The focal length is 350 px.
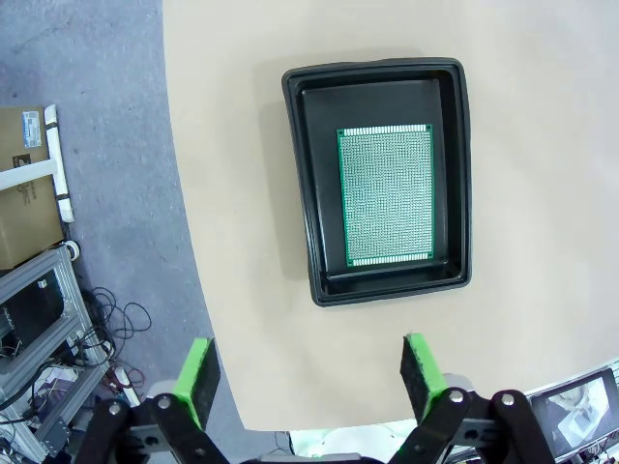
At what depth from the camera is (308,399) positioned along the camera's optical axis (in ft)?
1.197

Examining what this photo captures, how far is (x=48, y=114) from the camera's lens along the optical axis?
105.0 cm

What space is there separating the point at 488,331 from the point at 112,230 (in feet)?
4.383

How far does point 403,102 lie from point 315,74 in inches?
3.07

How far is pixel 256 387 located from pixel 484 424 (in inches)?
12.22

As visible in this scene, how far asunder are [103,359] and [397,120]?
1.559 m

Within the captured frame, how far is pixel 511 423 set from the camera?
86 millimetres

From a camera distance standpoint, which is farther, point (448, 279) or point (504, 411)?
point (448, 279)

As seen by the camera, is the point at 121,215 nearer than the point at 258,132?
No

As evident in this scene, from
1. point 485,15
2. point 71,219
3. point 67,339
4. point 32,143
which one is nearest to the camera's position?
point 485,15

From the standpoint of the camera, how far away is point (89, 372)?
3.975 ft

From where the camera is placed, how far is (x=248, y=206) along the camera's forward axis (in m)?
0.296

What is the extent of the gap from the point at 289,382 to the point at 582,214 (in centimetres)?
36.8

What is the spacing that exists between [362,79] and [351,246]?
140 mm

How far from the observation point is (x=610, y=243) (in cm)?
30.0

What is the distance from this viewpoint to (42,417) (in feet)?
3.435

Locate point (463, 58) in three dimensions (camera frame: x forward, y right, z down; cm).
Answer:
(25.1, 13.0, -15.2)

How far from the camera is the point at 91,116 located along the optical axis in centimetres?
108.8

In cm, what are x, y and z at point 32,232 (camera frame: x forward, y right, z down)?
(102.7, -106.8, -1.5)

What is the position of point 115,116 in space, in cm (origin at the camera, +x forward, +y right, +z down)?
(108.9, -72.1, -44.2)

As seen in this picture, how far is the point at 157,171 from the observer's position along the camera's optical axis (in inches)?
45.45

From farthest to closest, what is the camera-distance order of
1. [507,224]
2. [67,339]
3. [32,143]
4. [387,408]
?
[67,339], [32,143], [387,408], [507,224]

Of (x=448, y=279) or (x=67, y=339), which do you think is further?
(x=67, y=339)
